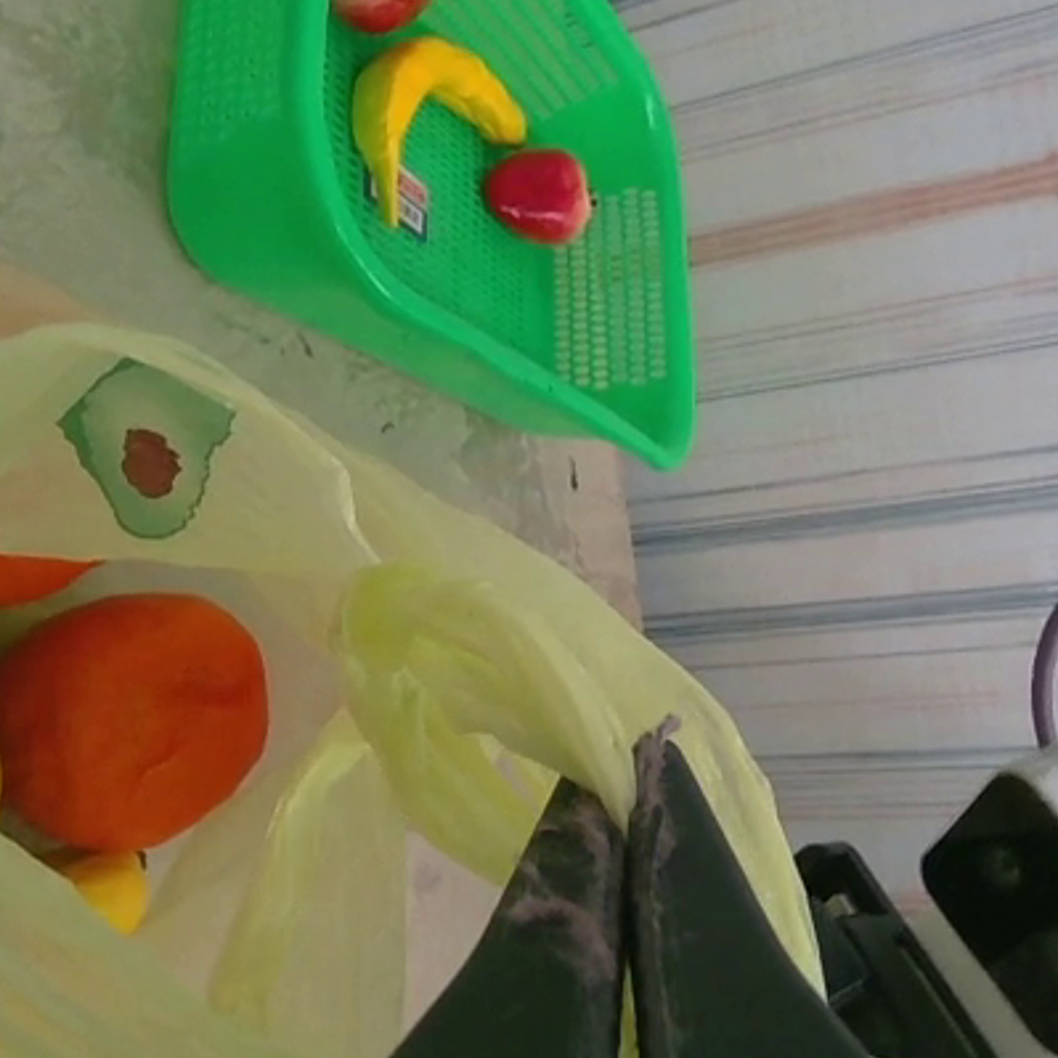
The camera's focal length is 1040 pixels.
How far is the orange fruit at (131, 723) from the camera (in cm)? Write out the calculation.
Real size ≈ 7.0 cm
Opposite edges: (93, 602), (168, 840)
Apparent size = sqrt((168 - 93)^2 + (840 - 602)^2) = 250 px
Distance = focal length * real size / apparent size = 1040 * 7.0 / 250 = 29.1 cm
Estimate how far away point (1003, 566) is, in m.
0.75
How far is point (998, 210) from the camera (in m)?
0.75
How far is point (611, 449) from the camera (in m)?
0.77
